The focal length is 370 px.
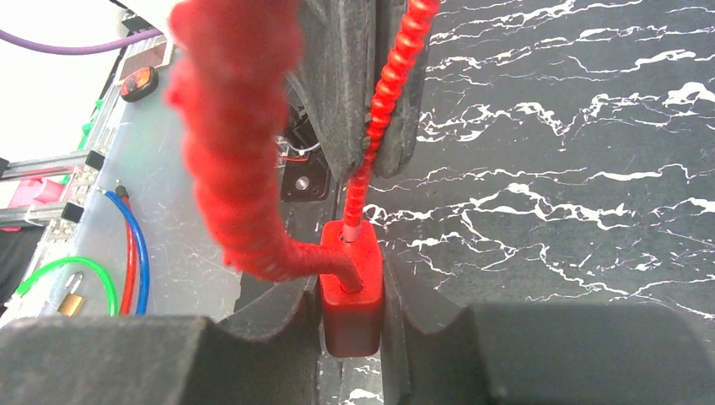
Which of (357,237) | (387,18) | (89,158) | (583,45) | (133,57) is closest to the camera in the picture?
(387,18)

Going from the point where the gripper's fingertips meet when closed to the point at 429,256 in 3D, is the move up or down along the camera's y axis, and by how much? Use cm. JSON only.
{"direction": "down", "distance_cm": 3.6}

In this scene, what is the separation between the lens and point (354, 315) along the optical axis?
0.104 m

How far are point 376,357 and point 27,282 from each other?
0.627m

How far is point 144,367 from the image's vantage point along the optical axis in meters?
0.030

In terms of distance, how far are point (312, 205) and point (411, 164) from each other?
0.140m

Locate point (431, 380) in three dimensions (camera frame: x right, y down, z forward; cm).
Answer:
(1.1, 2.7, 5.5)

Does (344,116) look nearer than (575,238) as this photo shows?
Yes

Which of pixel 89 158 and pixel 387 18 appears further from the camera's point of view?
pixel 89 158

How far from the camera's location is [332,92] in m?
0.083

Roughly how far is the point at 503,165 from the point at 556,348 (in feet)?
1.355

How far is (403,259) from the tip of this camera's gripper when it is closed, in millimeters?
270

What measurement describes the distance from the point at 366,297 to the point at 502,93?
0.425 metres

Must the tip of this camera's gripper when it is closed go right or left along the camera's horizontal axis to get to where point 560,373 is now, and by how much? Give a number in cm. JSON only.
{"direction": "right", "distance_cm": 1.9}

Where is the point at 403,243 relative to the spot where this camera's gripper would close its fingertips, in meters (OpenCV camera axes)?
(0.054, 0.023, 0.270)

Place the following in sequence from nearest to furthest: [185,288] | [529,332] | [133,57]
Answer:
[529,332]
[185,288]
[133,57]

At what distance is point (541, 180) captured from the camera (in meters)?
0.391

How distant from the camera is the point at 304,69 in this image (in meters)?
0.092

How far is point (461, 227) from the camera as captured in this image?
402 millimetres

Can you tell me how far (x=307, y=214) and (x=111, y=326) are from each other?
45.3 cm

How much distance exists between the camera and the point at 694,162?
347 mm

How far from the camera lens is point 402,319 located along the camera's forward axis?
0.256 feet

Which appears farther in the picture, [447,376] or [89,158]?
[89,158]

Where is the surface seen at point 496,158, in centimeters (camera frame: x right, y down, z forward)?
(15.9, -5.5, 42.0)

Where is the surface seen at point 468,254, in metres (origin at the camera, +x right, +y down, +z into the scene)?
(0.117, 0.051, 0.388)

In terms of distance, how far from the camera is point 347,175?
0.089m

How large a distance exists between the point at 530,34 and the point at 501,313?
539mm
